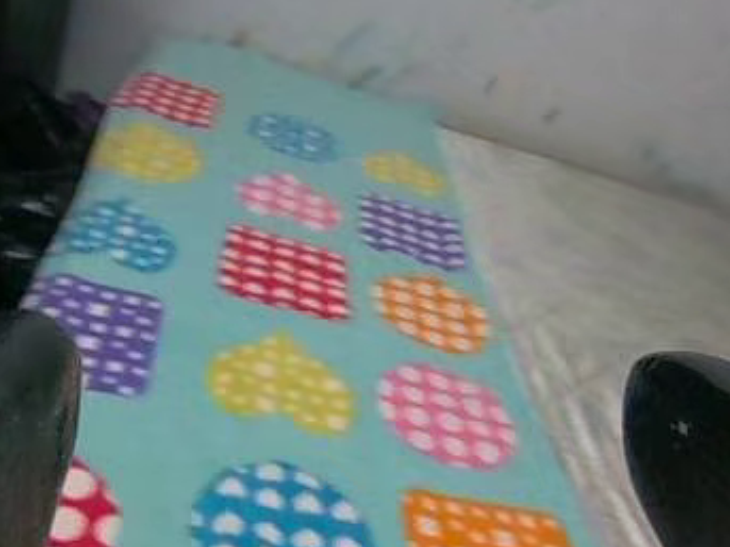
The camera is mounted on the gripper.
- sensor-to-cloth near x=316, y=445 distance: 67.1 cm.
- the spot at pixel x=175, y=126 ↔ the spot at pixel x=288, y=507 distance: 60.3 cm.
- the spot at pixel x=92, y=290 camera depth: 73.5 cm.
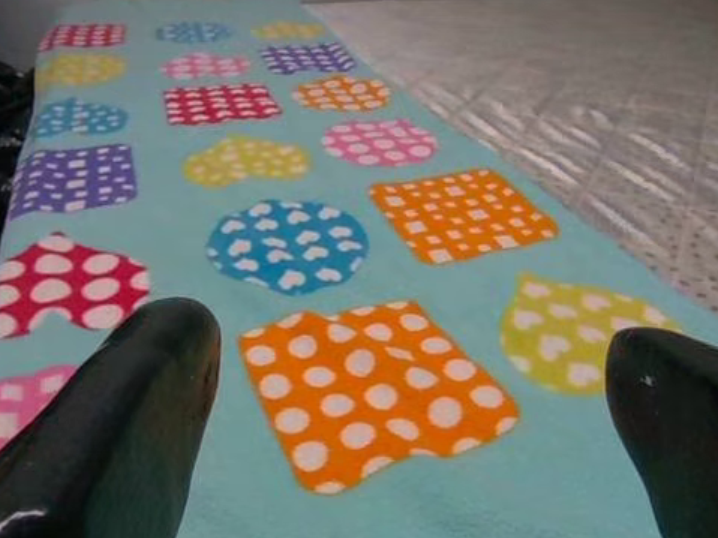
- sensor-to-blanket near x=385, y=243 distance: 50.6 cm.
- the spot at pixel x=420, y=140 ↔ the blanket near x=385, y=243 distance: 22.9 cm.
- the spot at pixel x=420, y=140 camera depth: 69.3 cm.
